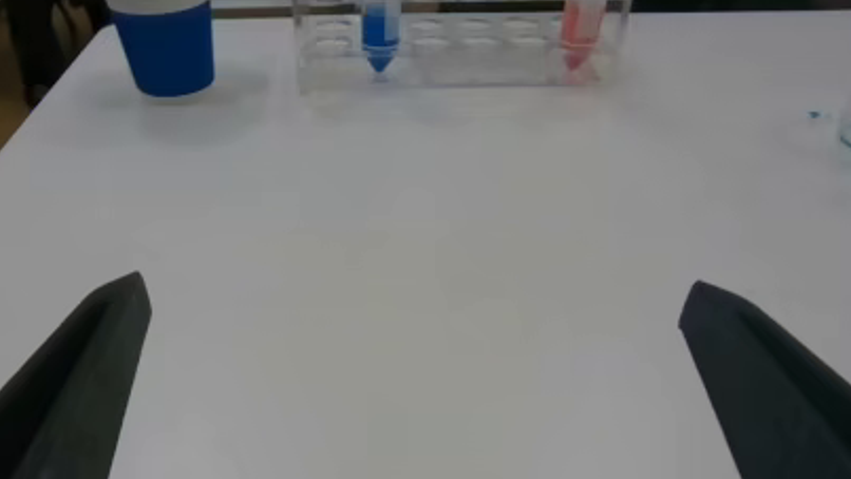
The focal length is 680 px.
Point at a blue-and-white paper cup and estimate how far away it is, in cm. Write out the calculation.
Location: (172, 47)
Endpoints: (117, 24), (210, 20)
Apparent span = √((210 − 117)² + (24 − 20)²) = 93 px
Real span ≈ 6.3 cm
Distance from the camera = focal length × real span ÷ apparent span = 680 × 6.3 ÷ 93 = 46.1 cm
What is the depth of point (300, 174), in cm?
42.8
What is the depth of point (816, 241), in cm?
36.7
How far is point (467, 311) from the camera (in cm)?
33.2
